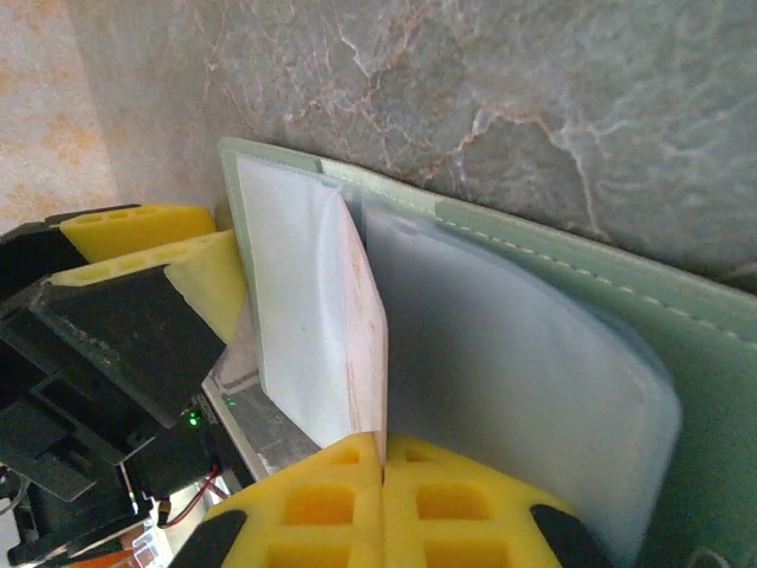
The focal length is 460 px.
- Which direction, right or left, would a robot push the pinkish card at pixel (x=364, y=343) to get it to the card holder at pixel (x=556, y=278)?
= right
- The card holder at pixel (x=556, y=278) is where the pinkish card at pixel (x=364, y=343) needs to go. Does it have to move closer to the camera or farther from the camera?
= closer
